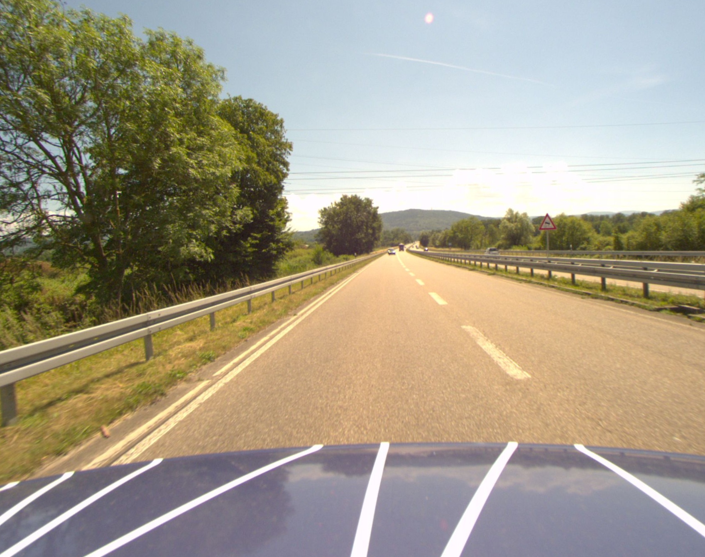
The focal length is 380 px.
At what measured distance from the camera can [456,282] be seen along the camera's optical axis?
692 inches

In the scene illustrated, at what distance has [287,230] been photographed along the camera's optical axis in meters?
21.1

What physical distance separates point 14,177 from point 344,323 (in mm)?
9421

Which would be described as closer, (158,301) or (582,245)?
(158,301)

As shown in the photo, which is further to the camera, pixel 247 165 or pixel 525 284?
pixel 247 165

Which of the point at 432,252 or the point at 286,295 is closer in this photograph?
the point at 286,295

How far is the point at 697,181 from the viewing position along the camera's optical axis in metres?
28.7

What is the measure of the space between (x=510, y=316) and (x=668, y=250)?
530 centimetres

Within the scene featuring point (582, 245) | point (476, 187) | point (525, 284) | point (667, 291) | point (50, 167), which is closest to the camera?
point (667, 291)

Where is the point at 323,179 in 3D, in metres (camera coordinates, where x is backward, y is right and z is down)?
(-36.25, -2.66, -9.60)

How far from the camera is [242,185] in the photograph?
21212 millimetres

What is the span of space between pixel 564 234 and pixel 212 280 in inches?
2307

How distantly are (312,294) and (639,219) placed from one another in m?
43.7

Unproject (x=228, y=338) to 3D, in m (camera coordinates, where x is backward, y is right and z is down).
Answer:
(-7.42, -2.29, 1.10)

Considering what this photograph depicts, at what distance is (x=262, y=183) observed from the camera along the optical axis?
18.3 metres

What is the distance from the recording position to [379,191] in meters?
46.1

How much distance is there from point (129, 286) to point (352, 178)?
25538 millimetres

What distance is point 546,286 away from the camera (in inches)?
542

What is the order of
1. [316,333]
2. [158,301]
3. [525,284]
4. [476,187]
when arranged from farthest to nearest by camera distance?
[476,187]
[158,301]
[525,284]
[316,333]

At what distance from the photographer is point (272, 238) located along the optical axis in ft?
66.7

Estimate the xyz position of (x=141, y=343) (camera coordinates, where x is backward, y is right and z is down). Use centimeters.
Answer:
(-547, -282, 87)

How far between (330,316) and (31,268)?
723cm

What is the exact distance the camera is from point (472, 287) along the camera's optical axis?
15171mm
